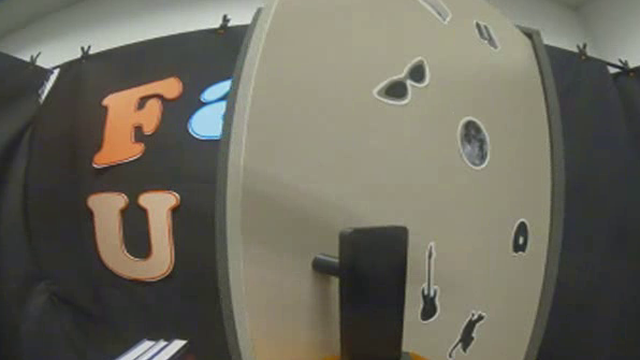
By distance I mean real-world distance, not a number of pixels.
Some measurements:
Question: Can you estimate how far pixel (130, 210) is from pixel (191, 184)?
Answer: Straight line: 19.5 centimetres.

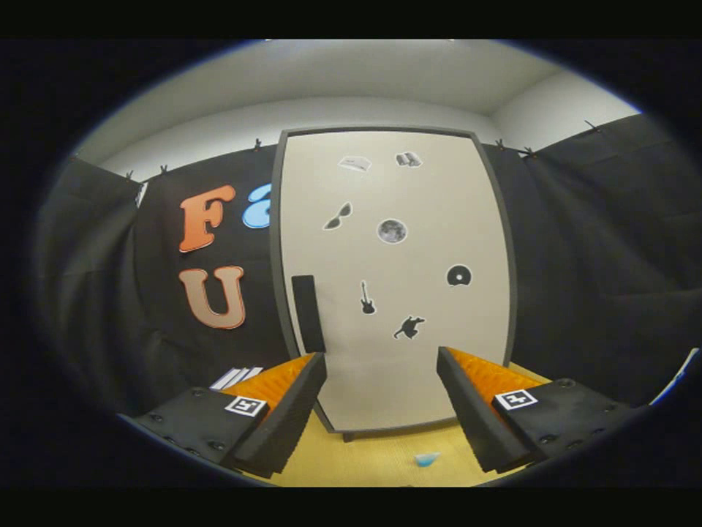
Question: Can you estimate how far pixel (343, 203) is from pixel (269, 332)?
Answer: Straight line: 64.9 centimetres.

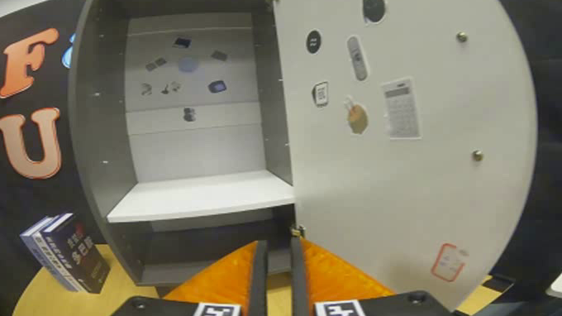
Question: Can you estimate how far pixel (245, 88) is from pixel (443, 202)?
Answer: Straight line: 62.4 centimetres.

